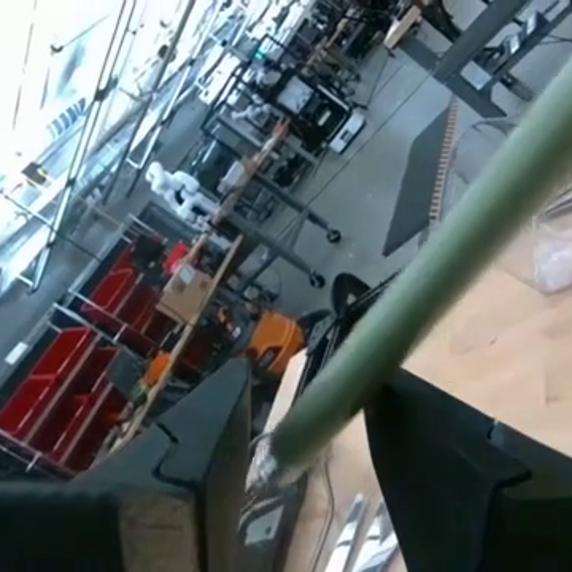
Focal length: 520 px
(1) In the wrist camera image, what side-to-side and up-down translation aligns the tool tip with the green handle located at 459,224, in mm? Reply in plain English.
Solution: The move is 18 mm to the right and 39 mm up.
